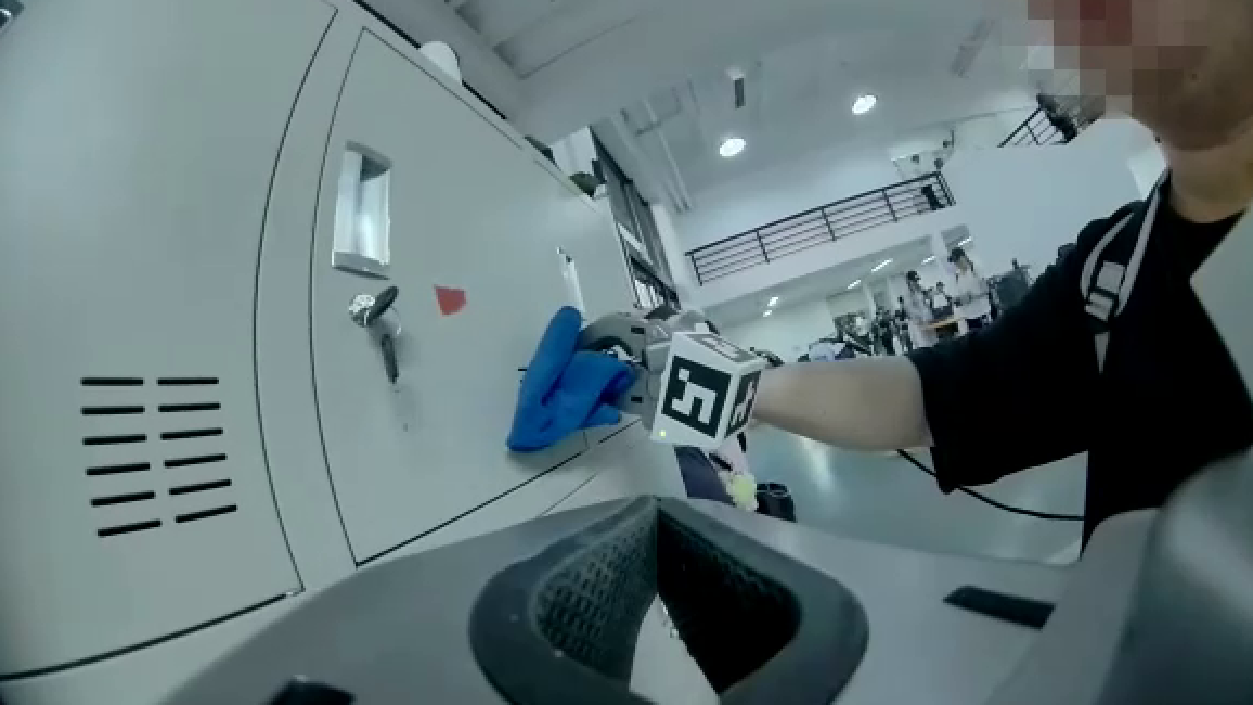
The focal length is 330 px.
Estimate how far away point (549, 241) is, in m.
0.423
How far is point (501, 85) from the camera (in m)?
1.121
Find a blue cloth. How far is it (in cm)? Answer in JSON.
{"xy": [569, 393], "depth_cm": 27.3}
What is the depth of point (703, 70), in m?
1.125
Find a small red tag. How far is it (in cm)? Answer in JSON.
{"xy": [451, 300], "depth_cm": 23.8}
